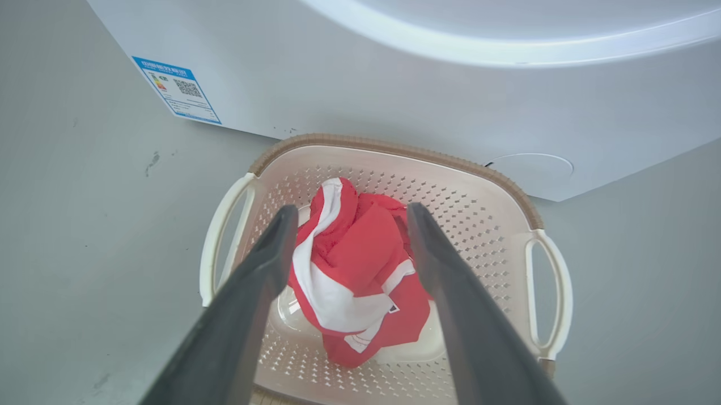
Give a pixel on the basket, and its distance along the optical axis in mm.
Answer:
[508, 197], 298 mm

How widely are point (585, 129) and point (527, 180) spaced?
4.91 inches

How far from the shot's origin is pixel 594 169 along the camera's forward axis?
0.334 metres

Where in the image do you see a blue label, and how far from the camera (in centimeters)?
(177, 89), 33.9 centimeters

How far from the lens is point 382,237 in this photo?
291mm

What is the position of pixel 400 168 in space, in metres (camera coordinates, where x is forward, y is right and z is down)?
(0.315, 0.045, -0.038)

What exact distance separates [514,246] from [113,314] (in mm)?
493

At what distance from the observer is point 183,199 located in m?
0.395

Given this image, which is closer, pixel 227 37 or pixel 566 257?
pixel 227 37

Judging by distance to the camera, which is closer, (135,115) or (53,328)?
(53,328)

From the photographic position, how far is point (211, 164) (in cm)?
41.3

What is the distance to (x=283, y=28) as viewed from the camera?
0.749 ft

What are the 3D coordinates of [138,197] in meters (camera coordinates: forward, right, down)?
(0.390, -0.318, -0.006)

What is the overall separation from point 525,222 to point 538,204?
0.698 feet

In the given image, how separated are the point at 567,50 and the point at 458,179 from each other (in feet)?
0.485

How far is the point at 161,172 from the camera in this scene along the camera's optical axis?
40.4cm

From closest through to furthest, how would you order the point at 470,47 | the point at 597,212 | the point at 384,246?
the point at 470,47
the point at 384,246
the point at 597,212

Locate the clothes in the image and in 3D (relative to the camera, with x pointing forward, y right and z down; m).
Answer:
(355, 276), at (0.250, -0.004, 0.066)

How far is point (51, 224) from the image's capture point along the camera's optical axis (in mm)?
366

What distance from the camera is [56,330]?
1.085ft
